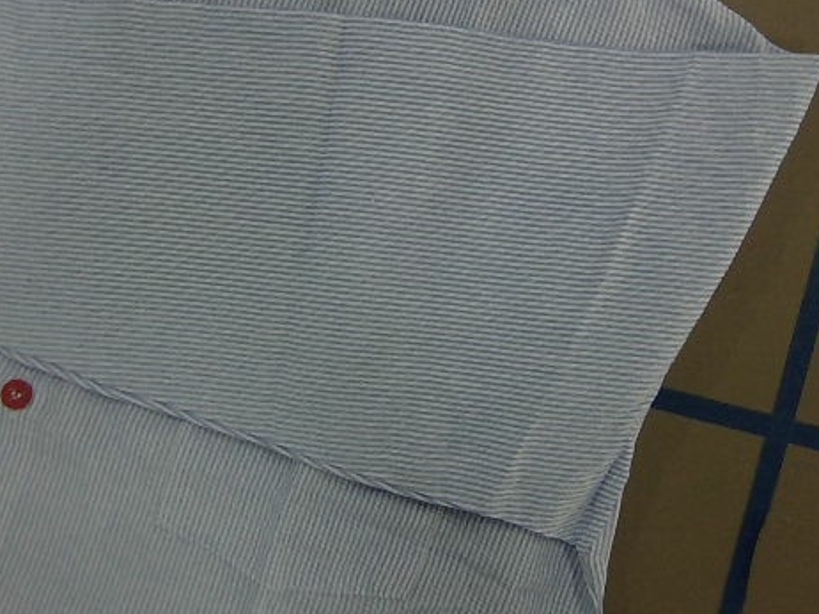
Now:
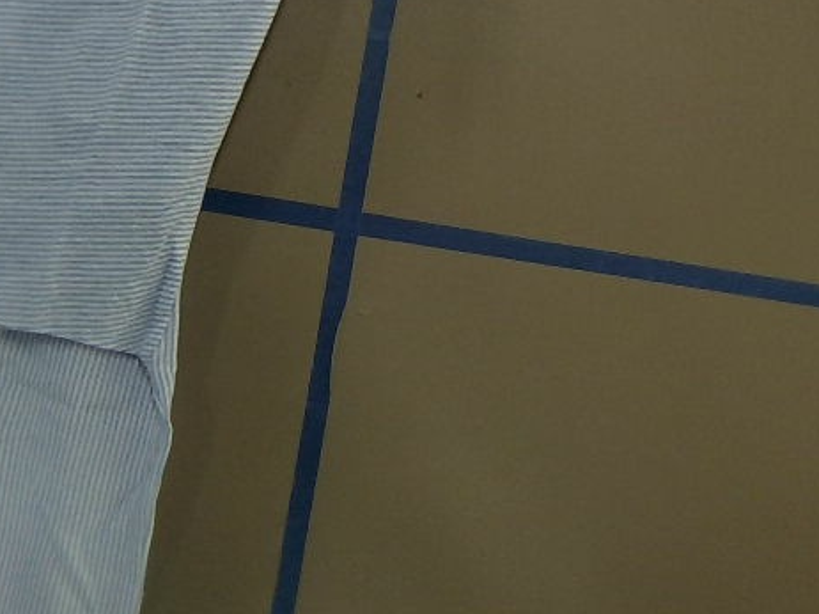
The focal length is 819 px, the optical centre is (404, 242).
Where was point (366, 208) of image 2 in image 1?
[799, 417]
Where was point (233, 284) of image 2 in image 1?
[664, 480]
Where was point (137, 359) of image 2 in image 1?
[570, 547]
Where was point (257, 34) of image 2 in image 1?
[731, 250]
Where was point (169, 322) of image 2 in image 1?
[609, 516]
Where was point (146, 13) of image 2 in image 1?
[626, 221]
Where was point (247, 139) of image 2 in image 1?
[692, 341]
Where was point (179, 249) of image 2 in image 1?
[630, 447]
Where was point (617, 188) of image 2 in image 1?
out of view
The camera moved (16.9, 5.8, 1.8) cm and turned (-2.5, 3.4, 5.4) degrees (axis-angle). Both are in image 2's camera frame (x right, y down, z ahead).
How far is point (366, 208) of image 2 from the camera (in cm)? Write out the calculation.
Same point in image 1: (799, 417)
Lens distortion: small
With the camera's turn undone = (799, 417) rotated by (2.5, -3.4, -5.4) degrees = (751, 342)
Shift in x = 751 - 366 = 385 px
Pixels from centre = 751 - 404 = 347 px
Depth = (focal length · move right - pixels from centre · move ahead) / shift = (819 · 16.9 - 347 · 1.8) / 385 = (13841.1 - 624.6) / 385 = 13216.5 / 385 = 34.3 cm
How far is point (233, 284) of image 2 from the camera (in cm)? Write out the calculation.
Same point in image 1: (664, 480)
Lens distortion: small
With the camera's turn undone = (664, 480) rotated by (2.5, -3.4, -5.4) degrees = (628, 416)
Shift in x = 628 - 233 = 395 px
Pixels from centre = 628 - 404 = 224 px
Depth = (focal length · move right - pixels from centre · move ahead) / shift = (819 · 16.9 - 224 · 1.8) / 395 = (13841.1 - 403.2) / 395 = 13437.9 / 395 = 34.0 cm
